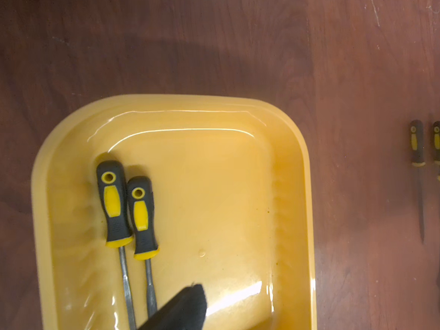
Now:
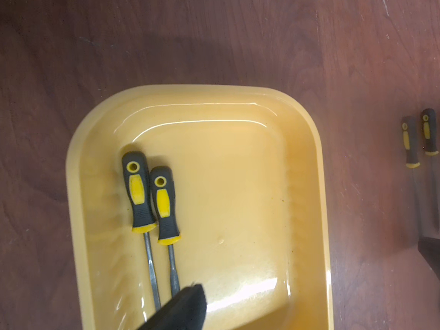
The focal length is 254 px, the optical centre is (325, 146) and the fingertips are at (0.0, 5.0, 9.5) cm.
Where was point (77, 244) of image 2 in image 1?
[42, 260]
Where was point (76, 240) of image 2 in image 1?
[41, 255]
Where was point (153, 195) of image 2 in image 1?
[129, 208]
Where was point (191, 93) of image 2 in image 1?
[175, 102]
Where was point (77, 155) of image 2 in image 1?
[45, 165]
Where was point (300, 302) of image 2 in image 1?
[283, 315]
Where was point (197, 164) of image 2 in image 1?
[179, 174]
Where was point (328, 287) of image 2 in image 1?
[312, 299]
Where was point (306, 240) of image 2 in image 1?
[291, 252]
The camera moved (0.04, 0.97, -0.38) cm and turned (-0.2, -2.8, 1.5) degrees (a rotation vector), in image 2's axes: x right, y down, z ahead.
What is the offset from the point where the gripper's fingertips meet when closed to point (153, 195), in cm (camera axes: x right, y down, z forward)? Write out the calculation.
Match in image 1: (129, 208)
Lens distortion: small, but non-square pixels can throw off triangulation
Depth by eye ~ 20.7 cm
Right of the camera ~ -14.1 cm
Down from the camera ~ 3.7 cm
Offset = (right, down, depth) - fingertips = (-14.1, 3.7, 20.7) - (0.0, 5.0, 9.5) = (-14.1, -1.3, 11.2) cm
Is that point where the fingertips would close? no
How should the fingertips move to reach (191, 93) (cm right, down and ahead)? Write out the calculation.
Match in image 1: (175, 102)
Lens distortion: small, but non-square pixels can throw off triangulation
Depth by eye ~ 17.9 cm
Right of the camera = (x - centre x) * depth / focal length = (191 - 325) * 17.9 / 254 = -9.4 cm
Down from the camera = (y - centre y) * depth / focal length = (93 - 146) * 17.9 / 254 = -3.7 cm
Offset = (right, down, depth) - fingertips = (-9.4, -3.7, 17.9) - (0.0, 5.0, 9.5) = (-9.4, -8.7, 8.4) cm
Is that point where the fingertips would close? no
